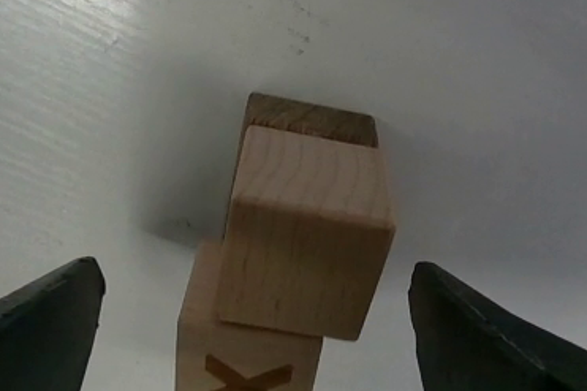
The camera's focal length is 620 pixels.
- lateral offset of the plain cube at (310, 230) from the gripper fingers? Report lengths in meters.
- Right: 0.012m
